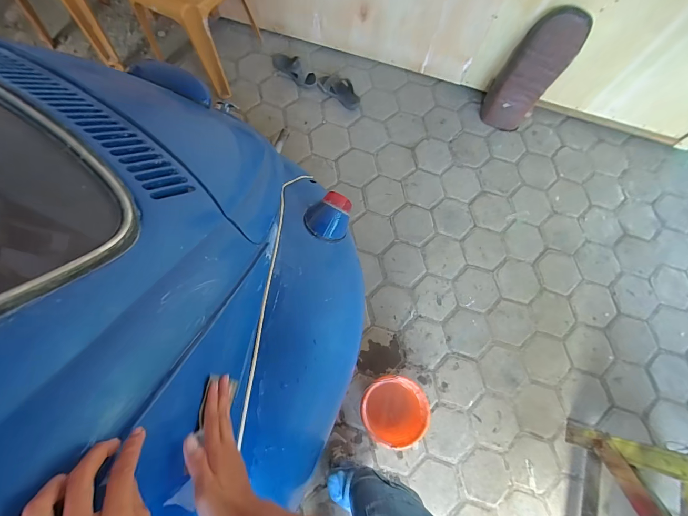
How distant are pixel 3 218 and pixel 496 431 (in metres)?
1.625

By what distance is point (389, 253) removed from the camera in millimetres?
1475

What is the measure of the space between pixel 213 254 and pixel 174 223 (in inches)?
2.87

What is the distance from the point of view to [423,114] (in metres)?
1.653

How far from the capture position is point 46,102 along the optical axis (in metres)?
0.442

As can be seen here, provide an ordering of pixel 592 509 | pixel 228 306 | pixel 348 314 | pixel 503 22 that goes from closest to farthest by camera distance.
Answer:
pixel 228 306
pixel 348 314
pixel 592 509
pixel 503 22

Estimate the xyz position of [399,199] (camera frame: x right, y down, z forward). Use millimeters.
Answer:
(260, -276, 1549)

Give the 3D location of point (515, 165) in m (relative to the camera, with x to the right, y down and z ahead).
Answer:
(0.854, -0.460, 1.659)

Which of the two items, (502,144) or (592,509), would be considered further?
(502,144)

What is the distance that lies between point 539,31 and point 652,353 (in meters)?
1.402

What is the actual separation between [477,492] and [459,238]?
40.54 inches

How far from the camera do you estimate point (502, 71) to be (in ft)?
4.999

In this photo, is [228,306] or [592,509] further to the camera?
[592,509]

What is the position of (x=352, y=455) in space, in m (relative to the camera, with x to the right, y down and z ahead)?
(0.030, 0.743, 1.196)

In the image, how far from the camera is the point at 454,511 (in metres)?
1.195

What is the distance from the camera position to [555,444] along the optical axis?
1.279 meters

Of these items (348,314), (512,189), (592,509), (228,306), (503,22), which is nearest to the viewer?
(228,306)

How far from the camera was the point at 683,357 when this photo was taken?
55.12 inches

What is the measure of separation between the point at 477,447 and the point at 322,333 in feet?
3.394

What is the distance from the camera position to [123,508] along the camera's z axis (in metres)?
0.235

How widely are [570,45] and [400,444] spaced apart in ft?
5.480

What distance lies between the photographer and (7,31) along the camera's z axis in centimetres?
154.5
